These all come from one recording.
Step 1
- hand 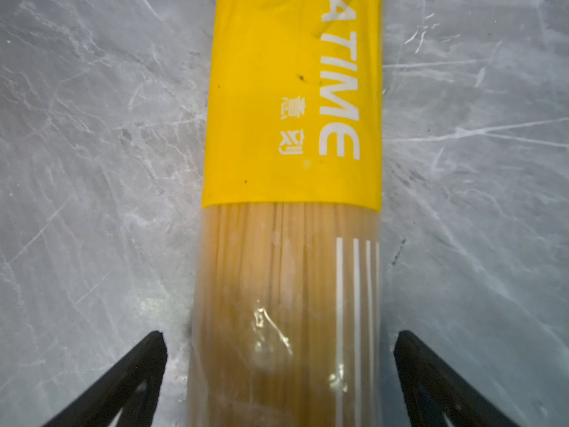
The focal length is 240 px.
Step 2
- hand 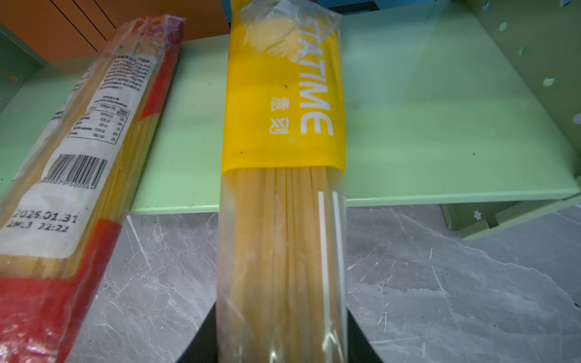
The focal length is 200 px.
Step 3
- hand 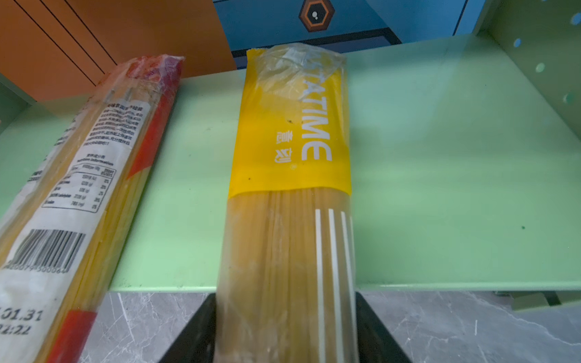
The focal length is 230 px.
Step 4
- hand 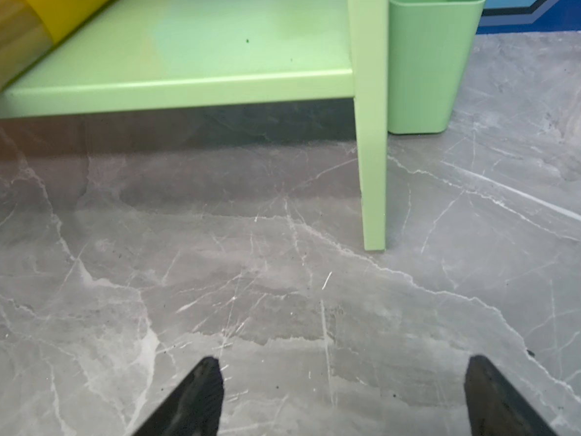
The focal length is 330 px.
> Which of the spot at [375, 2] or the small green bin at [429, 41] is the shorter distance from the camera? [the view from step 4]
The spot at [375, 2]
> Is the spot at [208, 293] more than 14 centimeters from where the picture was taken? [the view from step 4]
Yes
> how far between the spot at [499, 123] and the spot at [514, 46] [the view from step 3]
About 7.3 centimeters
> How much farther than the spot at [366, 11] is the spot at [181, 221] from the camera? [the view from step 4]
About 16.5 centimeters
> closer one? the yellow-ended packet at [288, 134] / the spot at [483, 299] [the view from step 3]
The yellow-ended packet at [288, 134]
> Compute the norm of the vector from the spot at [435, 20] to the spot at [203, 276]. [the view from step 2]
About 34.8 centimeters
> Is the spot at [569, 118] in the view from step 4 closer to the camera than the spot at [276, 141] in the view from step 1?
No
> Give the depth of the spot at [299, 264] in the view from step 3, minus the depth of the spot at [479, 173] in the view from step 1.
-2.5 centimeters
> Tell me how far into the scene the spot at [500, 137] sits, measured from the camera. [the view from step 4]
About 24.5 centimeters
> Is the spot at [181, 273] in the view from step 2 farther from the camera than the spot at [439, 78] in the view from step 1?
Yes
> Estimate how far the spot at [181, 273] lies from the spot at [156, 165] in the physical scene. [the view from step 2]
About 14.9 centimeters
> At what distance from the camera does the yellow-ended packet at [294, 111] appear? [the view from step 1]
About 8.7 centimeters
